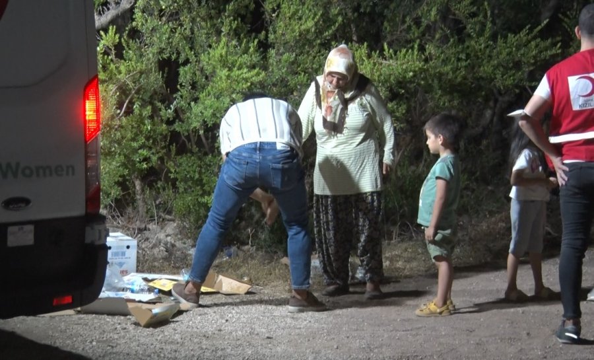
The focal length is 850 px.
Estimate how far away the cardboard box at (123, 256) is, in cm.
706.2
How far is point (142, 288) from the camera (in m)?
6.531
